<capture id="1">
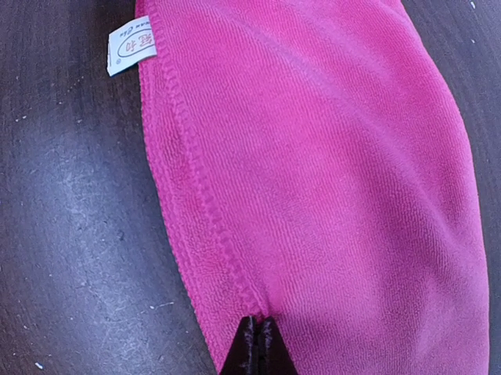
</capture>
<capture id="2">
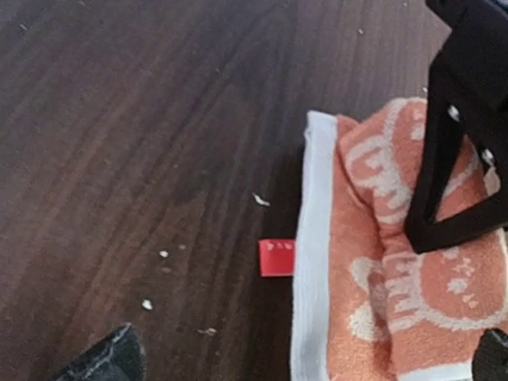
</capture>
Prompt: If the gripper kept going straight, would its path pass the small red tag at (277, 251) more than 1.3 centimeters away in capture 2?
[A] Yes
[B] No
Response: A

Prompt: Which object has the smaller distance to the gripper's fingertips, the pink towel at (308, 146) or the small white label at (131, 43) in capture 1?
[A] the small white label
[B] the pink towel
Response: B

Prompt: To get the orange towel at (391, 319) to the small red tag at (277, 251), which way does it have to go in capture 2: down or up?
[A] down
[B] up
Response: B

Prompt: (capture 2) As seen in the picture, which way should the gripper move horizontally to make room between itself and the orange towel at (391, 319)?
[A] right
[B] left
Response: B

